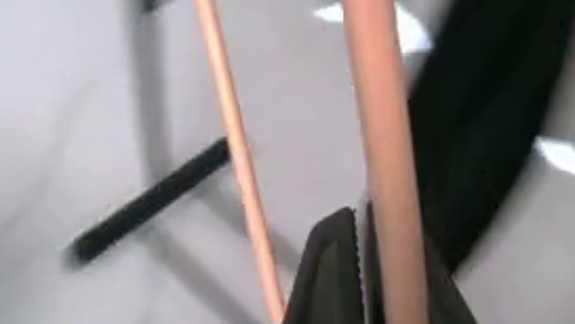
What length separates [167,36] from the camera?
1.531 meters

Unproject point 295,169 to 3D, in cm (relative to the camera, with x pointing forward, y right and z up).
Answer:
(138.8, 1.6, -1.8)

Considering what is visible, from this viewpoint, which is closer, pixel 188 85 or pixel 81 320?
pixel 81 320

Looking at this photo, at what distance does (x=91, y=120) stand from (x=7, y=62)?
228 mm

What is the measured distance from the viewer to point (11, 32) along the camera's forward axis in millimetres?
1491

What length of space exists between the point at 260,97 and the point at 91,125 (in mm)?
353

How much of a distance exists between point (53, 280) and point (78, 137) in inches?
12.16

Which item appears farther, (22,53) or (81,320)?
(22,53)

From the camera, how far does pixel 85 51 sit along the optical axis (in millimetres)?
1489

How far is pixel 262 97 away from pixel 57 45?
444 mm

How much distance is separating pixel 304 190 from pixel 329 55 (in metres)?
0.381

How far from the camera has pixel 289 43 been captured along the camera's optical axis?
1.594m

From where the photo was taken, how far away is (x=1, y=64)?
1.438 metres

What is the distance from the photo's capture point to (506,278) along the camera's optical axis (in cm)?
129.9

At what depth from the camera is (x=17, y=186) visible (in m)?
1.275

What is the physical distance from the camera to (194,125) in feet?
4.660

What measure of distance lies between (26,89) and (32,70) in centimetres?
5.2

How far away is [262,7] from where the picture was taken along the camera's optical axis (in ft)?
5.397

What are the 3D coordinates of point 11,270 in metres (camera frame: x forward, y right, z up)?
(1.178, -0.481, -0.190)

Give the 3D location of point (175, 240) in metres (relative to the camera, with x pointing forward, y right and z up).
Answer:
(1.257, -0.207, -0.148)
